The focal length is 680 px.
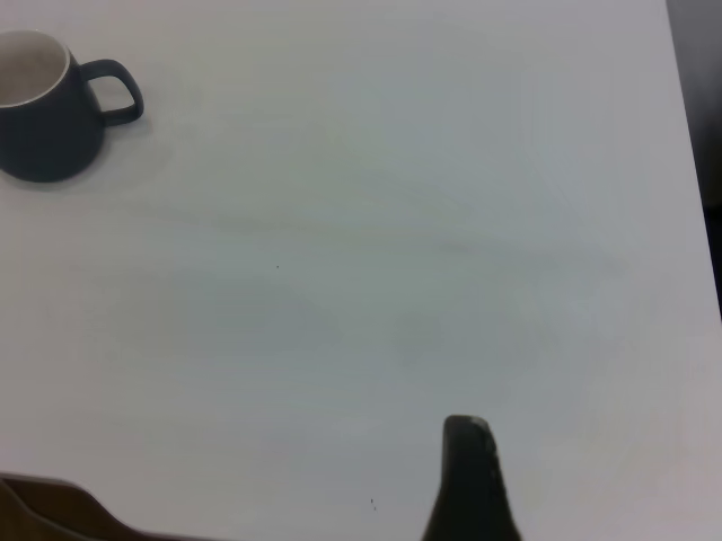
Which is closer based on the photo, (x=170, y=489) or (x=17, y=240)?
(x=170, y=489)

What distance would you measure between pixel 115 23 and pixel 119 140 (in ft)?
0.451

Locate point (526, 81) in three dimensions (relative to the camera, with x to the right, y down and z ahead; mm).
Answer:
(156, -178, 628)

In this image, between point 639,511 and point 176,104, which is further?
point 176,104

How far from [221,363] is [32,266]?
165 mm

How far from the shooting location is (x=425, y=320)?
0.511 m

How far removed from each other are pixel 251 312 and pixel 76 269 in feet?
0.446

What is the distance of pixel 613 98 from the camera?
0.624 m

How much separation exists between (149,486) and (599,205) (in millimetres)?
404

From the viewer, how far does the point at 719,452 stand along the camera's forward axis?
47.4cm

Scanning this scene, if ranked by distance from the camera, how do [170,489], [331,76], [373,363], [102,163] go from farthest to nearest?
[331,76]
[102,163]
[373,363]
[170,489]

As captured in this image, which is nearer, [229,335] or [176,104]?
[229,335]

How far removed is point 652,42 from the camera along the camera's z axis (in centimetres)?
66.0

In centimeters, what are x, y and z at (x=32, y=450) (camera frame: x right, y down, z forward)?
(-21.1, 11.4, 45.3)

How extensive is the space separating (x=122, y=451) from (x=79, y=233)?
17.7cm

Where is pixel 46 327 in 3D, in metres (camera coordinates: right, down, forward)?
(-0.220, 0.037, 0.495)

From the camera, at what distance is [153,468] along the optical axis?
45.1cm

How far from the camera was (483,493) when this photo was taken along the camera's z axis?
98 mm

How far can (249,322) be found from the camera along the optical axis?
0.503 m

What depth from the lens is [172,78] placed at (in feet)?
2.003

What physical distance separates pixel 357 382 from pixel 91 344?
7.48 inches

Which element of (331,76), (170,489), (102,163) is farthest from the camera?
(331,76)

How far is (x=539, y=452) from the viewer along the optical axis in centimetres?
46.8
